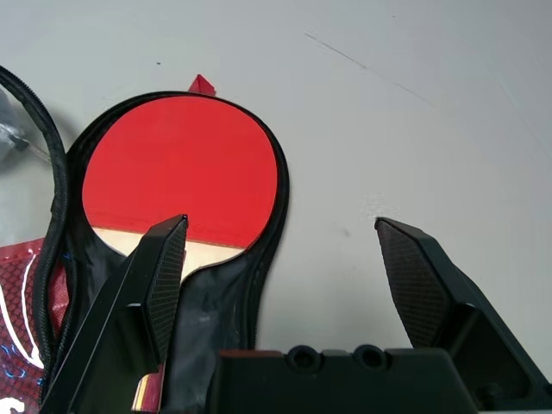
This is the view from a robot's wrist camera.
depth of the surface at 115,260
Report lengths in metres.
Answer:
Estimated at 0.234 m.
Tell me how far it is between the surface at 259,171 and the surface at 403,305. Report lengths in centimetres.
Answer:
Somewhere around 18.3 cm.
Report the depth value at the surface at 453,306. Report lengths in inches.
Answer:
Depth: 3.3 in.
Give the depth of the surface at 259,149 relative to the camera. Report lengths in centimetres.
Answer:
Depth: 28.5 cm.
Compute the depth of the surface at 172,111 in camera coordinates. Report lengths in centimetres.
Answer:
The surface at 172,111 sits about 28.9 cm away.
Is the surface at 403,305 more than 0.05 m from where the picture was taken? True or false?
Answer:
true
